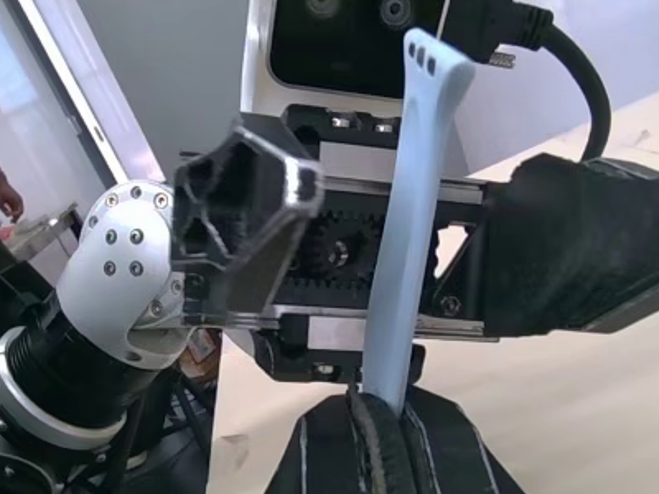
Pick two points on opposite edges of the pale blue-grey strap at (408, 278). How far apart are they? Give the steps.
True size ≈ 4.5 cm
Endpoints: (391, 408), (441, 41)
Size in pixels = √((441 - 391)² + (408 - 41)²) = 370 px
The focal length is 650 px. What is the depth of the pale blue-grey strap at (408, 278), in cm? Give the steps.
Distance from the camera = focal length · true size / size in pixels = 650 · 4.5 / 370 = 7.9 cm
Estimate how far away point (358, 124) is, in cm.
14.4
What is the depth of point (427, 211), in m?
0.079
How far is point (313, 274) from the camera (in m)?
0.135
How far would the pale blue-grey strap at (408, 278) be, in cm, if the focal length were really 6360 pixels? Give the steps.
Distance from the camera = focal length · true size / size in pixels = 6360 · 4.5 / 370 = 77.4 cm
